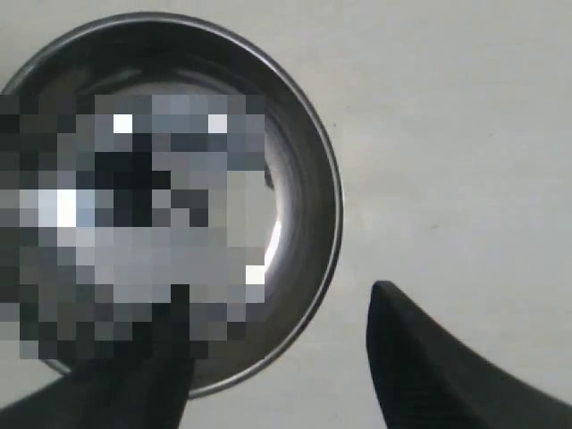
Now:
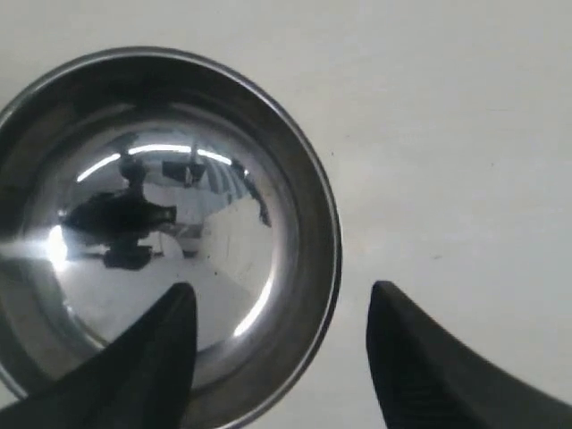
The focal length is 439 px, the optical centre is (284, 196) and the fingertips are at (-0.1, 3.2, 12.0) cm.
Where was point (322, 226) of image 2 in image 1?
[324, 190]
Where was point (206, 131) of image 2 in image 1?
[210, 98]
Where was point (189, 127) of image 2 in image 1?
[194, 93]
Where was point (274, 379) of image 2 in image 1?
[274, 337]
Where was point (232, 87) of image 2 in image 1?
[238, 52]
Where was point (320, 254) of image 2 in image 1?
[321, 218]
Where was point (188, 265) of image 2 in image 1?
[195, 229]
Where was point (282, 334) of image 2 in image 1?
[283, 296]
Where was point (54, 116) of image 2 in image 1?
[67, 80]
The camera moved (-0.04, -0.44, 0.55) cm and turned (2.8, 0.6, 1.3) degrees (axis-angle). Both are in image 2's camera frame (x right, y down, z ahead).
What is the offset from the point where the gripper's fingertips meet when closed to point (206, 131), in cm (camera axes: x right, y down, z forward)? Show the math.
Match in image 1: (210, 98)
Lens distortion: small
Corrected for the turn = (210, 98) rotated by (-2.8, -0.6, -1.3) degrees = (204, 122)
Disparity in y = 122 - 131 = -9 px, too small to triangulate
Estimated depth: about 17.1 cm
Right of the camera = (x - centre x) * depth / focal length = (206 - 284) * 17.1 / 439 = -3.0 cm
Down from the camera = (y - centre y) * depth / focal length = (131 - 196) * 17.1 / 439 = -2.5 cm
Offset = (right, down, depth) - fingertips = (-3.0, -2.5, 17.1) - (-0.1, 3.2, 12.0) = (-2.9, -5.7, 5.1) cm
Would the fingertips close on that exact spot? no
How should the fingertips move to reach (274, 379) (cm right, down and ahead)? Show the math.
Match in image 1: (274, 337)
Lens distortion: small
Corrected for the turn = (274, 337) rotated by (-2.8, -0.6, -1.3) degrees = (273, 361)
Disparity in y = 361 - 379 = -18 px
Pixels from centre = 361 - 196 = 165 px
Depth = (focal length * move down - pixels from centre * move ahead) / disparity = (439 * (-0.44) - 165 * 0.55) / (-18) = (-193.16 - 90.75) / (-18) = -283.91 / (-18) = 15.8 cm
Right of the camera = (x - centre x) * depth / focal length = (274 - 284) * 15.8 / 439 = -0.4 cm
Down from the camera = (y - centre y) * depth / focal length = (379 - 196) * 15.8 / 439 = 6.6 cm
Offset = (right, down, depth) - fingertips = (-0.4, 6.6, 15.8) - (-0.1, 3.2, 12.0) = (-0.3, 3.4, 3.8) cm
Would the fingertips close on that exact spot? no
